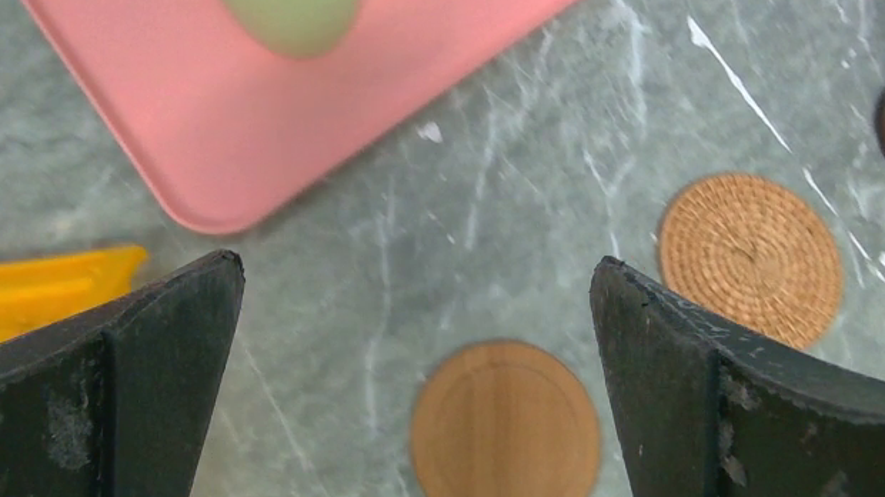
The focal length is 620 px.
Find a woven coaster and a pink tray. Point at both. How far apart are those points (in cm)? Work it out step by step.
Woven coaster: pixel (748, 254), depth ≈ 32.6 cm
Pink tray: pixel (236, 122), depth ≈ 34.1 cm
Offset in the image plane ≈ 28.6 cm
Depth offset = 34.1 - 32.6 = 1.5 cm
Straight-line distance = √(offset in the image plane² + depth offset²) = √(28.6² + 1.5²) = 28.6 cm
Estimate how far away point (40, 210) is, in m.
0.32
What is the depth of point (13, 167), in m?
0.33
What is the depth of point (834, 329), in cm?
32.1
